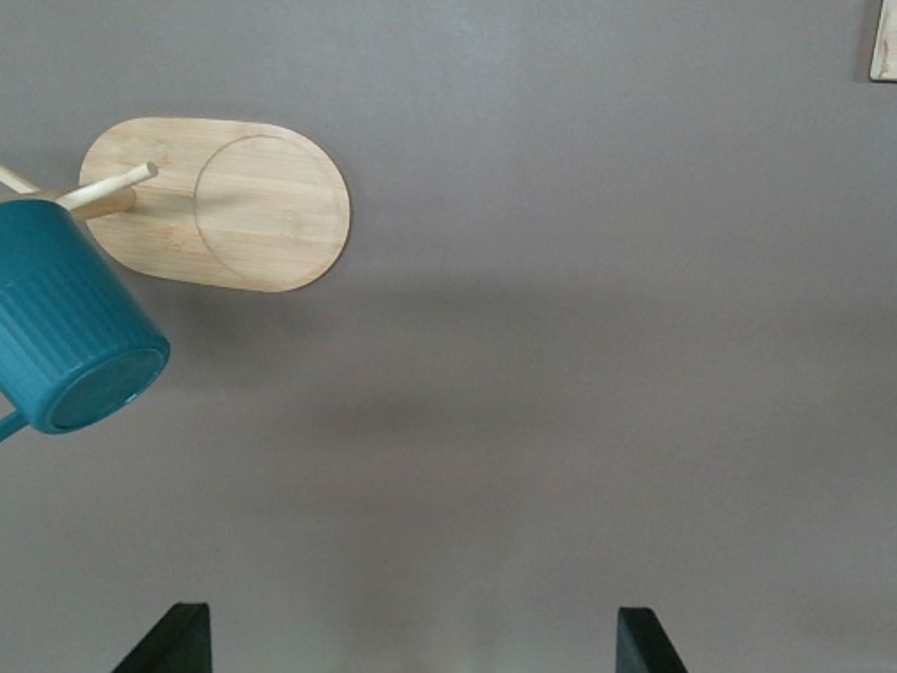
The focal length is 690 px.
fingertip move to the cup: 20.2 cm left, 8.6 cm up, 16.6 cm forward
